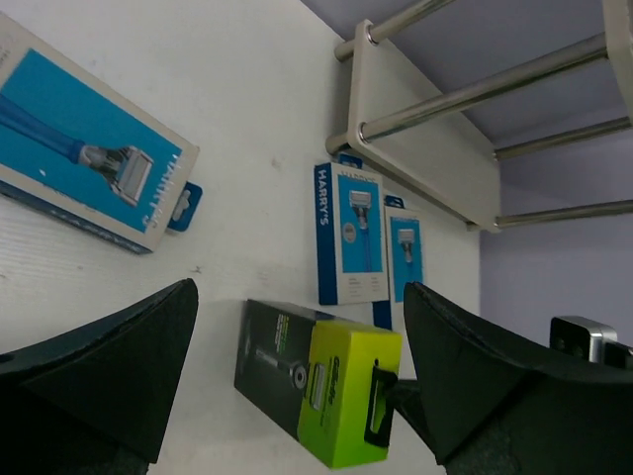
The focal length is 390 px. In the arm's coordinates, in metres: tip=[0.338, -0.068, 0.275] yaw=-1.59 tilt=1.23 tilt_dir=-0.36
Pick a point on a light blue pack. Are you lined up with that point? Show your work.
Light blue pack: pixel (86, 158)
Spot straight below the gripper: (105, 305)
Offset right in the image ≈ -0.037 m
Offset up in the image ≈ 0.113 m
Image right, in the arm's axes = (cos(yaw), sin(yaw)) = (cos(-1.59), sin(-1.59)) = (-0.019, -1.000)
Image up, in the arm's axes = (-sin(yaw), cos(yaw)) = (1.000, -0.019)
Move = offset right · image right + offset up · image up = -0.037 · (-0.019, -1.000) + 0.113 · (1.000, -0.019) = (0.114, 0.035) m
Goal = tip + move = (0.338, -0.068) + (0.114, 0.035) = (0.452, -0.033) m
Length of the move = √(0.114² + 0.035²) = 0.119 m
Lined up (within 0.02 m)? 0.119 ≥ 0.02, so no
